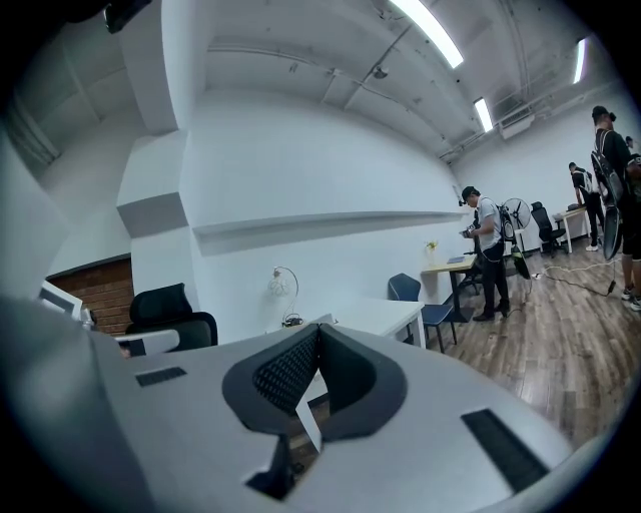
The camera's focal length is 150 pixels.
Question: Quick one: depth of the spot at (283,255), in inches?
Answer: About 42.1 in

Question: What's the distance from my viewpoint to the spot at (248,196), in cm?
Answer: About 89.2 cm

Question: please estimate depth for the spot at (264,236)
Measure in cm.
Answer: About 103.3 cm

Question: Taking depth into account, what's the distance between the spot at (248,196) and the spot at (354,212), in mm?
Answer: About 836 mm

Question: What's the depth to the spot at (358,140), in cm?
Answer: About 153.8 cm

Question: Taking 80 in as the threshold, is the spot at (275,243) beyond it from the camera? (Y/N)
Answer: N

